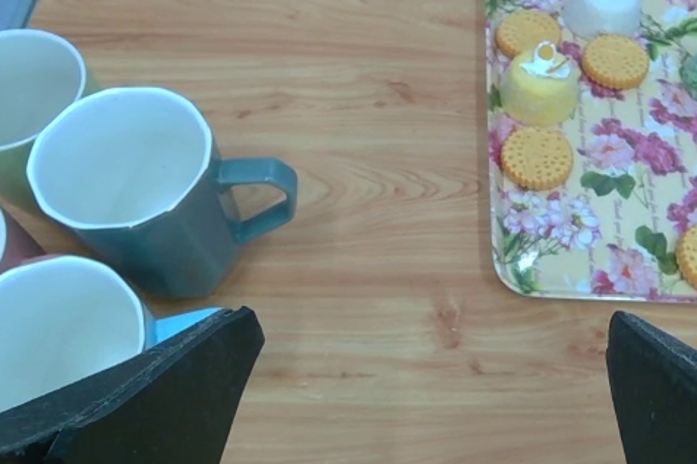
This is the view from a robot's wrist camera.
1. If the camera were rotated 180 degrees about its viewing axis, would the white cake @ (x=602, y=10) appear to the left of the gripper?
Yes
2. If you rotated this photo by 180 degrees, would the yellow cake @ (x=541, y=90) be the higher of the two, compared with the white cake @ (x=602, y=10)?
Yes
3. Which side of the yellow cake @ (x=541, y=90) do I put my fingers on to slide it closer to the gripper, left or right, in the camera view?
Right
